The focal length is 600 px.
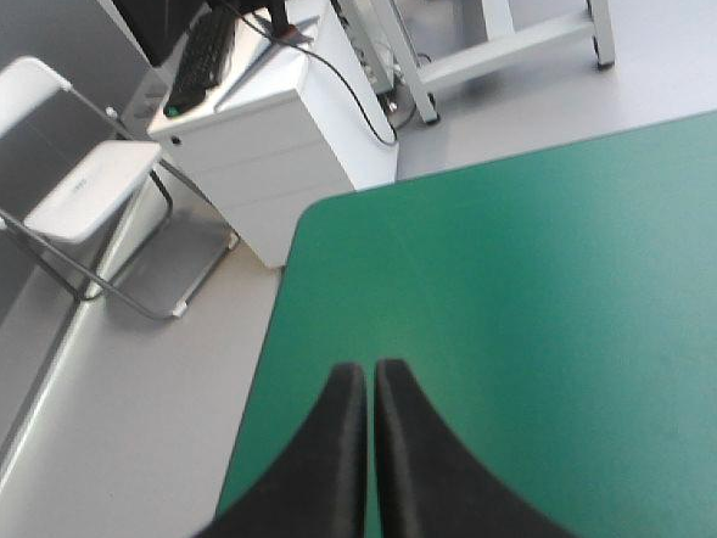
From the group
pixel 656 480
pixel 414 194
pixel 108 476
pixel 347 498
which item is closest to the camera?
pixel 347 498

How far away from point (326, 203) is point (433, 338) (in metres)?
0.224

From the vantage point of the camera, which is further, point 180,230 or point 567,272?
point 180,230

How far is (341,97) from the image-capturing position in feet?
5.321

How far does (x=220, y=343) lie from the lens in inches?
73.37

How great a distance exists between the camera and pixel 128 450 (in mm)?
1761

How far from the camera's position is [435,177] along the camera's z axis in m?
0.601

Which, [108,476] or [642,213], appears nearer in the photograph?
[642,213]

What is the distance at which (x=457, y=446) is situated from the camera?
0.282ft

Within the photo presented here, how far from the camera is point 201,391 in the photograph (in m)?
1.779

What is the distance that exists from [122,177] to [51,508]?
966 mm

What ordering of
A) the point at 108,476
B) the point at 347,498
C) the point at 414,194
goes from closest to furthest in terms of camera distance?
the point at 347,498
the point at 414,194
the point at 108,476

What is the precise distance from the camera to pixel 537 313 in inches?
18.22

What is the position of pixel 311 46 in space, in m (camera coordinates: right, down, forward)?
(-0.119, -0.558, 1.495)

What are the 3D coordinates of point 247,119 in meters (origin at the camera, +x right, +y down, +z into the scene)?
(-0.270, -0.365, 1.462)

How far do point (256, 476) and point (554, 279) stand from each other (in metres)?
0.279

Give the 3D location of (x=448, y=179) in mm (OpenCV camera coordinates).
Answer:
(89, -89, 592)

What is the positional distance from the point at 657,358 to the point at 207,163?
137.0 cm

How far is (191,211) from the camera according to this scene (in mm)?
2352

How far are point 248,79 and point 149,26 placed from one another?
0.490 metres

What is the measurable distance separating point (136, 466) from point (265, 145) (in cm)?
96.4

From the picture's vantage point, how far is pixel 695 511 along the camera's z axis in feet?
1.142

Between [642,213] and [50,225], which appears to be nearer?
[642,213]
